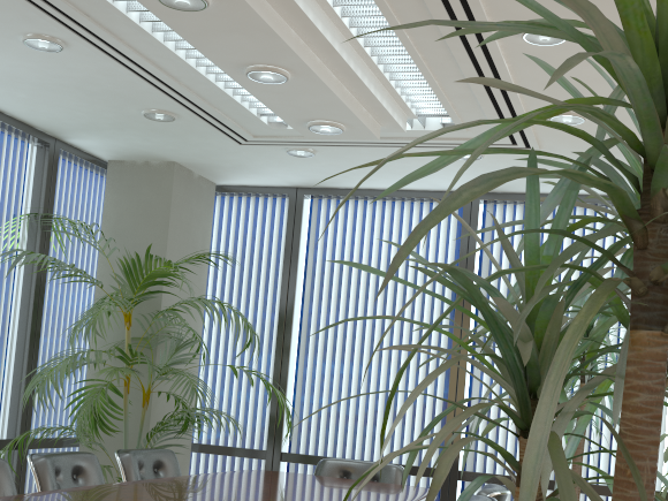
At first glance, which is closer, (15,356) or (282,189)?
(15,356)

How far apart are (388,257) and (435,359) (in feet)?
3.20

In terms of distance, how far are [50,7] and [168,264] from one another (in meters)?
2.27

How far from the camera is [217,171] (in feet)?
27.7

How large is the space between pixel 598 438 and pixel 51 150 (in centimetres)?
472

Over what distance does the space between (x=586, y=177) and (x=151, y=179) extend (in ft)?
24.3

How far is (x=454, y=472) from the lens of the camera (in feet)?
26.2

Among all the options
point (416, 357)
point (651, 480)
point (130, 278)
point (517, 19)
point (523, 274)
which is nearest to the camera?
point (651, 480)

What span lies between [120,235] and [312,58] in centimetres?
372

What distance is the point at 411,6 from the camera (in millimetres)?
4591

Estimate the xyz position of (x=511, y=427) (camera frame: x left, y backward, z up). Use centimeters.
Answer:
(-143, -802, -142)

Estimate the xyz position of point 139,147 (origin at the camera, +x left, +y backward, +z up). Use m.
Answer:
(1.47, -7.86, 0.77)

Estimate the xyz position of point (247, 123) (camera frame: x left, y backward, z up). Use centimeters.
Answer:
(57, -685, 83)

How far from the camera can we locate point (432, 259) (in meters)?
8.43

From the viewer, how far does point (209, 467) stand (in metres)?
8.76

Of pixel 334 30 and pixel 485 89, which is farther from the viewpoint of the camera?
pixel 485 89

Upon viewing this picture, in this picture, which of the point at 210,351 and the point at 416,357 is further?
the point at 210,351

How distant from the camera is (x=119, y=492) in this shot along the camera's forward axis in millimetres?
4819

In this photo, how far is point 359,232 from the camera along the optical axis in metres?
8.65

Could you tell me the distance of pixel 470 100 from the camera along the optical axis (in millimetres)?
5880

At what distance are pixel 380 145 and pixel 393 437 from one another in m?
2.62

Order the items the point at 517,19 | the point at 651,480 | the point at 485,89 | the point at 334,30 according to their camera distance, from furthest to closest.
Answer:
1. the point at 485,89
2. the point at 334,30
3. the point at 517,19
4. the point at 651,480

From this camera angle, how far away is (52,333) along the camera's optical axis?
8.05 m
